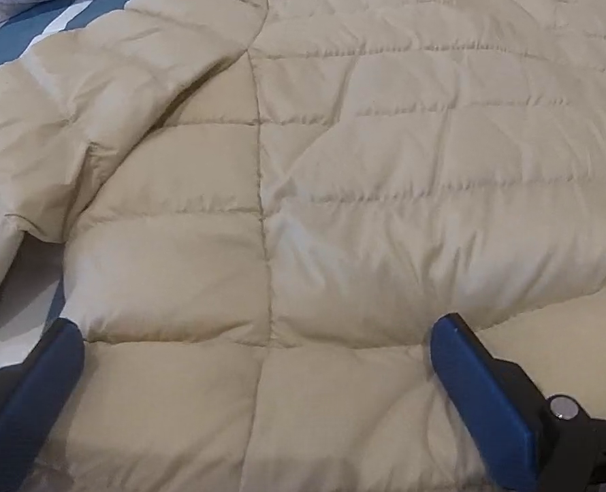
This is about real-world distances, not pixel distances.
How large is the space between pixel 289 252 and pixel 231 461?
6.3 centimetres

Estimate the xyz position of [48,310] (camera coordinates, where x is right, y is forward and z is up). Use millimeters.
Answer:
(-100, 143, -28)

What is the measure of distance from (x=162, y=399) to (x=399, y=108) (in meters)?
0.134

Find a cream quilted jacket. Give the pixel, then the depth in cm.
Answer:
(330, 171), 14.2 cm

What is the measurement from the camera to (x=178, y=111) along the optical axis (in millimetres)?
165

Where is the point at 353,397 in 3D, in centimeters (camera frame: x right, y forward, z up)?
(1.3, 9.8, -3.7)

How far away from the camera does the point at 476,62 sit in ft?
0.564

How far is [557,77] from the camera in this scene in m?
0.168

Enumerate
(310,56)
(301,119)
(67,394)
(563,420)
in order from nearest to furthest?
(563,420) → (67,394) → (301,119) → (310,56)

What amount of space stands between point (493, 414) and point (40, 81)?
24.3 cm

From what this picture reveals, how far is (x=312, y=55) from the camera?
18.6 centimetres

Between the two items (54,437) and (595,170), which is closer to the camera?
(54,437)

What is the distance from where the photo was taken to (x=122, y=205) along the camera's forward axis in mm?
137

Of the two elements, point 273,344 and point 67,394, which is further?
point 273,344

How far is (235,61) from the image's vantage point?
187mm

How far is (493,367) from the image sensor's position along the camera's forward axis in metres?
0.085

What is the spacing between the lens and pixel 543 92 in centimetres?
15.9

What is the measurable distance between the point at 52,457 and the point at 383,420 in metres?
0.081
